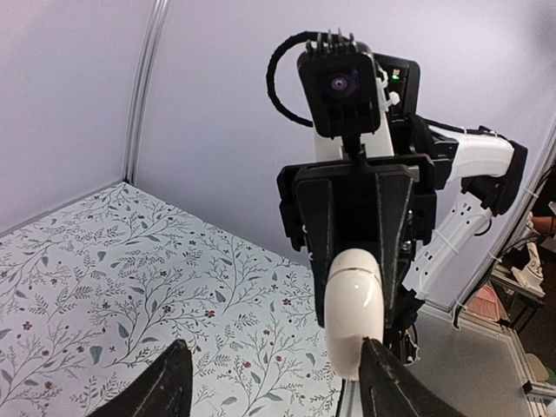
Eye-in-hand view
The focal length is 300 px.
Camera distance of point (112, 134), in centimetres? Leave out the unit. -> 71.1
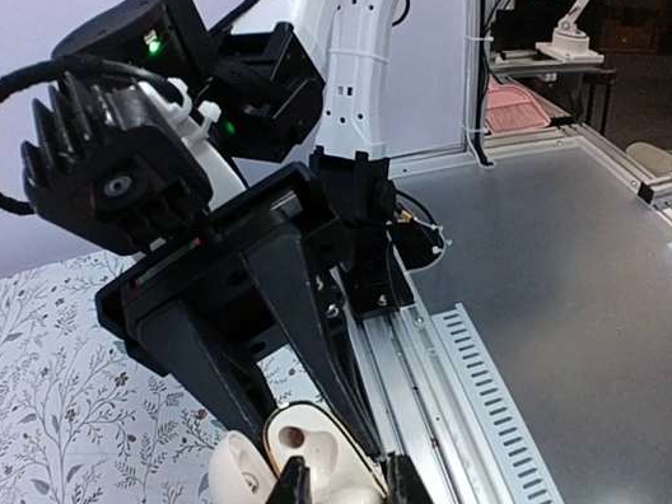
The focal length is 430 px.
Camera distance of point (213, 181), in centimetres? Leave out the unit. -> 15.3
